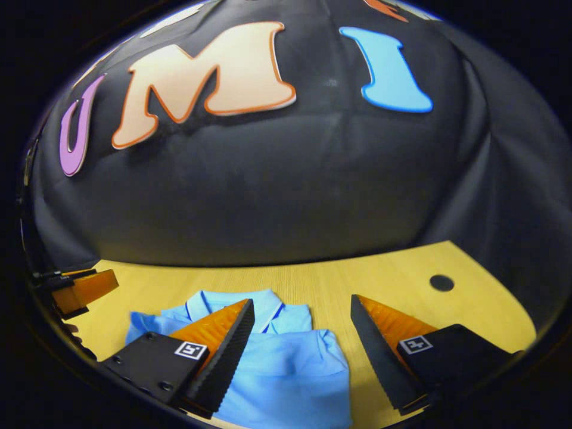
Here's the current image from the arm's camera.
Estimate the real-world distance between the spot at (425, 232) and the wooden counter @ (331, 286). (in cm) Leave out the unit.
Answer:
29.8
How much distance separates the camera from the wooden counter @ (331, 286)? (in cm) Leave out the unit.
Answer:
29.9
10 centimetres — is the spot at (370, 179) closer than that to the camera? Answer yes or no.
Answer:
no
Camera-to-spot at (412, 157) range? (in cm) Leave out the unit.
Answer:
29.5
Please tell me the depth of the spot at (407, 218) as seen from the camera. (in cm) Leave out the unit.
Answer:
35.3
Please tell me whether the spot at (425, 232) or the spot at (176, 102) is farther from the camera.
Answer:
spot at (425, 232)
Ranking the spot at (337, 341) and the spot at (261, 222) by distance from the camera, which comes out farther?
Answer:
spot at (261, 222)
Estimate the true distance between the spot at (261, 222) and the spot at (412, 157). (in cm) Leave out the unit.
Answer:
32.1
